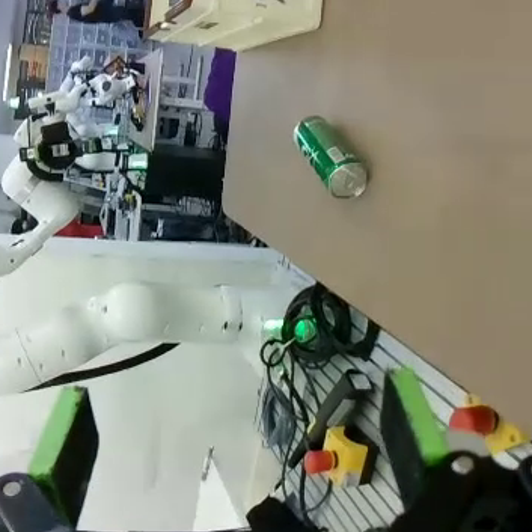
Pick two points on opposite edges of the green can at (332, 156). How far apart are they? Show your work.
Actual span ≈ 4.8 cm
Opposite edges: (316, 170), (346, 145)
Span in the image = sqrt((346 - 316)^2 + (170 - 145)^2) = 39 px
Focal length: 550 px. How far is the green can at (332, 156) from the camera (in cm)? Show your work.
Distance = focal length * actual span / span in the image = 550 * 4.8 / 39 = 67.7 cm
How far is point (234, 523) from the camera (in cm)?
100.4
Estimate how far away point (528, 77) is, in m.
0.390
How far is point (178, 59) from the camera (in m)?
3.807
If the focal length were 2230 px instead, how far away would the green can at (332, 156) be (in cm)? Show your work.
Distance = focal length * actual span / span in the image = 2230 * 4.8 / 39 = 274.5 cm
